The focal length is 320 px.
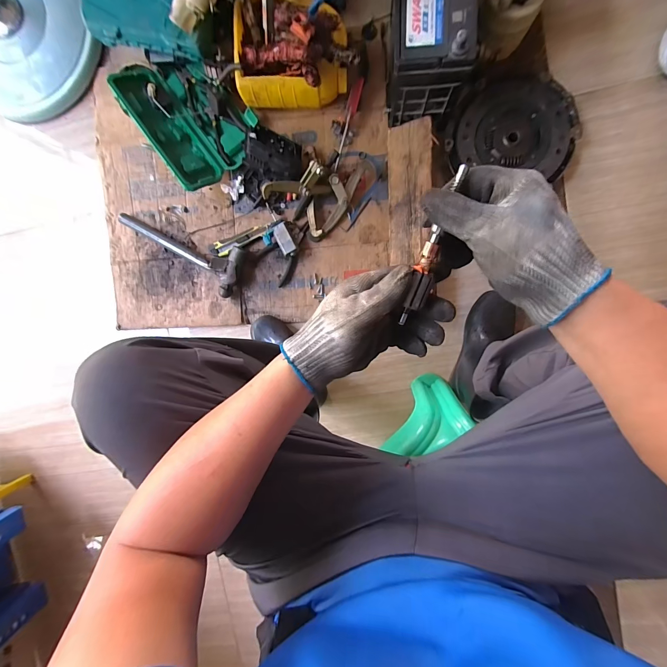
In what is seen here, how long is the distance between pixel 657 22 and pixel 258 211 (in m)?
0.885

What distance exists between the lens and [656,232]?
658 millimetres

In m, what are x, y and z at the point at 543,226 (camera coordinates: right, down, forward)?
(0.144, -0.074, 0.217)

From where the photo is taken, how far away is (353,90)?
2.156 ft

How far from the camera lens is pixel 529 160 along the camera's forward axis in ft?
2.070

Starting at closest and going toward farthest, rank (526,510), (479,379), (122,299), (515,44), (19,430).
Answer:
(526,510)
(479,379)
(515,44)
(122,299)
(19,430)

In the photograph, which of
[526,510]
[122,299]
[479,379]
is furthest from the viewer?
[122,299]

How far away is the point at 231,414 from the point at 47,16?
1.068 m

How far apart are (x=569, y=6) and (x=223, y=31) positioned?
0.725 metres

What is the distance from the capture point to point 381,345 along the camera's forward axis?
0.327 m

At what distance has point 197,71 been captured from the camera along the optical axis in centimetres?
70.3

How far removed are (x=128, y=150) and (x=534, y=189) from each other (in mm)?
882

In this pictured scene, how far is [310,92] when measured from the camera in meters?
0.632

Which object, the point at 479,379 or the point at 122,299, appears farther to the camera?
the point at 122,299

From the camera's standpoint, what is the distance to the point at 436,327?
0.300 meters

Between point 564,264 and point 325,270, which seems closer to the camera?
point 564,264

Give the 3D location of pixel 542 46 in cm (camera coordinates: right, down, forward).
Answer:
(43.4, -59.5, 65.5)

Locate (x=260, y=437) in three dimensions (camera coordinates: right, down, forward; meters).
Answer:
(-0.066, 0.094, 0.285)

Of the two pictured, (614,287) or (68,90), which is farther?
(68,90)

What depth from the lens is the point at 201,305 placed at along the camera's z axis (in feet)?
2.528

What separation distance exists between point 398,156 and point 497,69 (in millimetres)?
248

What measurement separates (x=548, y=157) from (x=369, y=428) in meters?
0.685

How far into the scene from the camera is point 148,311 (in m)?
0.787
